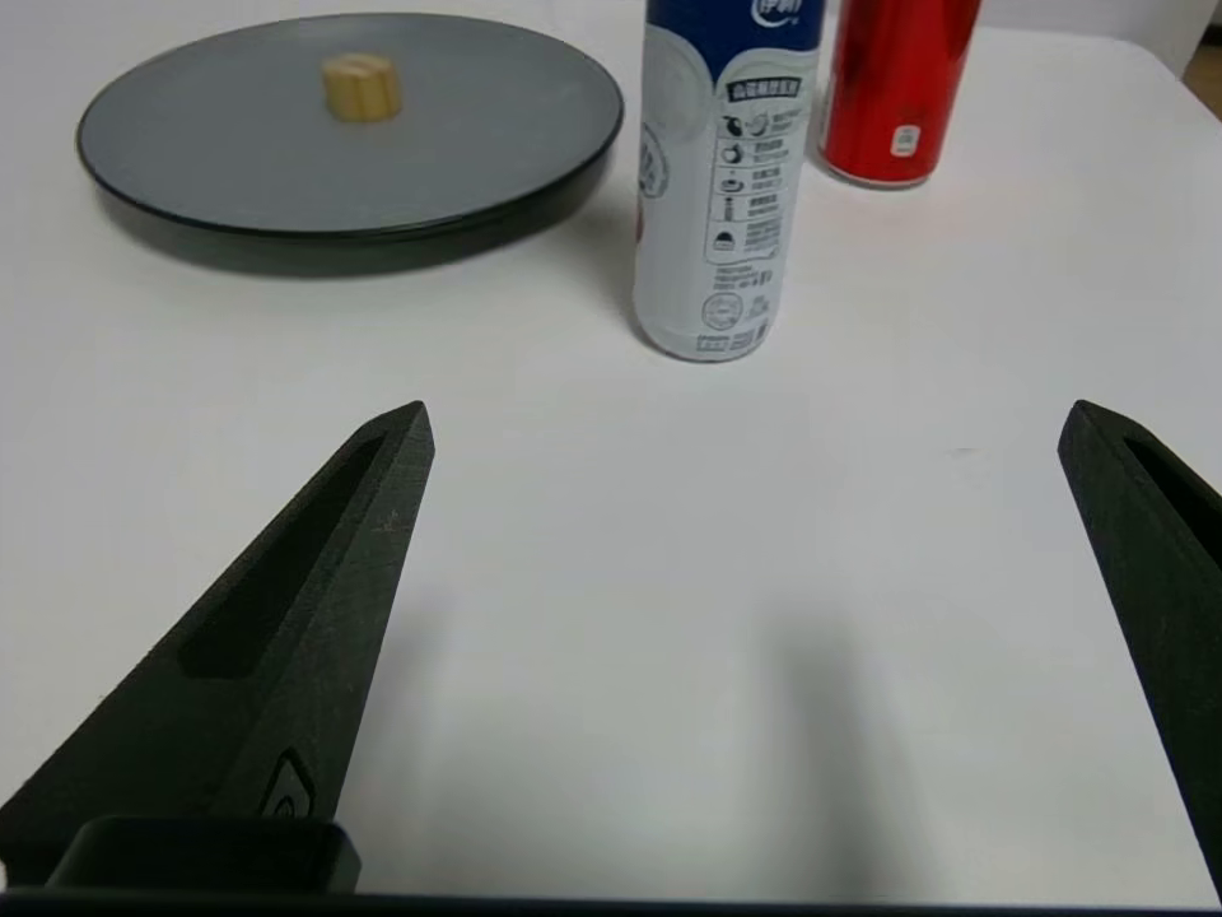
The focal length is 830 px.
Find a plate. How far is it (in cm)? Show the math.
Position in the image: (233, 164)
Opposite edges: (78, 127), (619, 127)
Size in the image = 619 − 78 = 541 px
Physical size ≈ 22.4 cm
Depth = focal length × physical size ÷ size in the image = 830 × 22.4 ÷ 541 = 34.4 cm
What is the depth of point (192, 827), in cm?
6.1
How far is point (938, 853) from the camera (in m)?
0.172
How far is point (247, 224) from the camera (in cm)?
31.4
